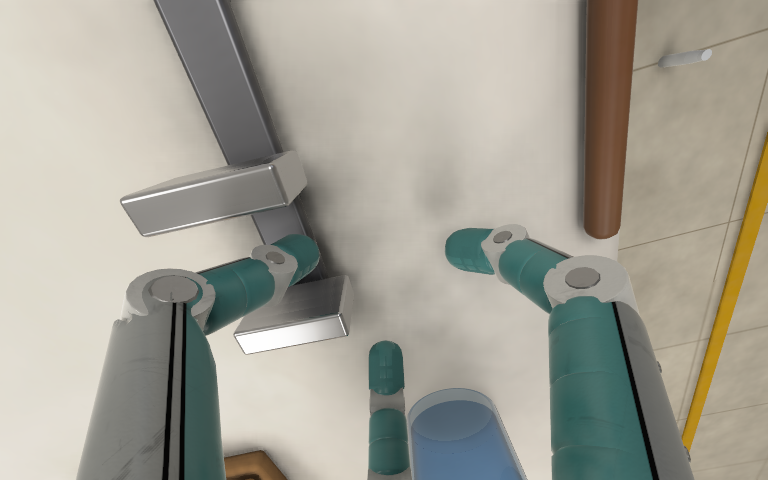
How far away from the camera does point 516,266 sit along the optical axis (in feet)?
0.288

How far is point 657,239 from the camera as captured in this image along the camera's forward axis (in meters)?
1.039

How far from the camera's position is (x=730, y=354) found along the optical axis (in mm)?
1310

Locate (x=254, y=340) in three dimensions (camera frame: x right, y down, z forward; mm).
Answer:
(-57, 44, 124)

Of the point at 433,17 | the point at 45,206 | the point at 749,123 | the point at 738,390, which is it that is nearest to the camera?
the point at 433,17

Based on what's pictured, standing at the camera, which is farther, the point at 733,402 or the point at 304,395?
the point at 733,402

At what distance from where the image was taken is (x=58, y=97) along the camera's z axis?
0.383ft

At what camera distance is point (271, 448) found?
0.740ft

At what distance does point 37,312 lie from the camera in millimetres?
163

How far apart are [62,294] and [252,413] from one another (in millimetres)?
137

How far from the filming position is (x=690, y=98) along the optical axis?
0.837 meters

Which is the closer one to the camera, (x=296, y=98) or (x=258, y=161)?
(x=258, y=161)

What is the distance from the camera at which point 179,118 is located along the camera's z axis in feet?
0.397

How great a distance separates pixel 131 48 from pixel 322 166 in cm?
8.4

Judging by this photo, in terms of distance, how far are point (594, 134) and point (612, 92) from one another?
16mm

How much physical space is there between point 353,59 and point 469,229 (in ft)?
0.275

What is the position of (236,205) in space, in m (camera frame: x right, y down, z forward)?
(-0.045, -0.010, 0.085)

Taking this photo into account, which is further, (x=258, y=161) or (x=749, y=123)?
(x=749, y=123)

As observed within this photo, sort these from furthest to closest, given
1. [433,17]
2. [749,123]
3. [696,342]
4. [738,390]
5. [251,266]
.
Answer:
[738,390] → [696,342] → [749,123] → [433,17] → [251,266]

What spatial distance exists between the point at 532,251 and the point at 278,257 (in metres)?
0.084

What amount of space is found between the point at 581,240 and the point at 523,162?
5.8 cm

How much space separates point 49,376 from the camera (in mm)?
185

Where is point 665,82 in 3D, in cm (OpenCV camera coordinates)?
(81.8, -45.8, 81.7)
